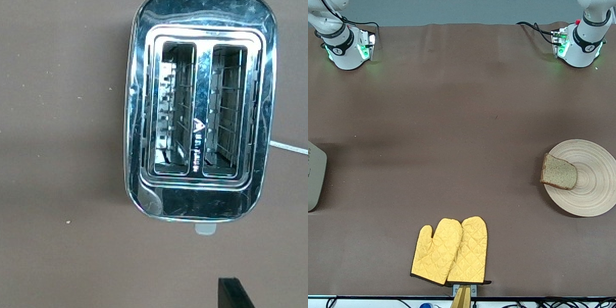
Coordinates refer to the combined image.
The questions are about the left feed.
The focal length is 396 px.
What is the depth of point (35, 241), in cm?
62.8
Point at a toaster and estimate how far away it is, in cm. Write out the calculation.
Pixel: (199, 133)
Edges: (126, 100), (272, 109)
Size in the image = sqrt((272 - 126)^2 + (109 - 100)^2) = 146 px
Real size ≈ 15.4 cm
Depth = focal length * real size / size in the image = 396 * 15.4 / 146 = 41.8 cm
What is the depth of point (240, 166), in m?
0.425
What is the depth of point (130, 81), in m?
0.411
